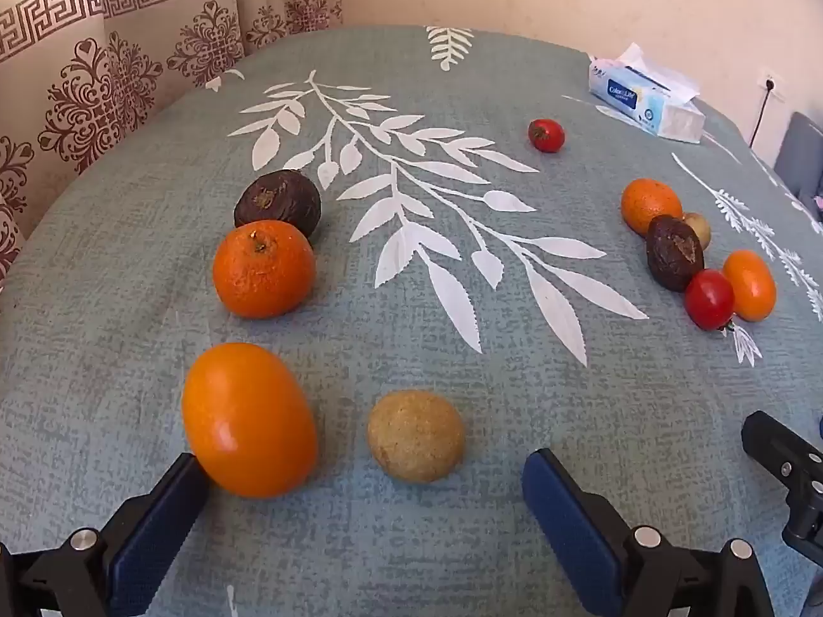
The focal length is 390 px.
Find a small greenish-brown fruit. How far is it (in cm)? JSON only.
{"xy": [415, 431], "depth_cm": 9.7}
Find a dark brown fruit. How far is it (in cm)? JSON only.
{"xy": [288, 196], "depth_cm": 15.9}
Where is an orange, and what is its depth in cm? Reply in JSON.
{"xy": [249, 425], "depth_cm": 8.8}
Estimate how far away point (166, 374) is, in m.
0.127
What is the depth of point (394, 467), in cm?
9.8
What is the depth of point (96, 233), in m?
0.166
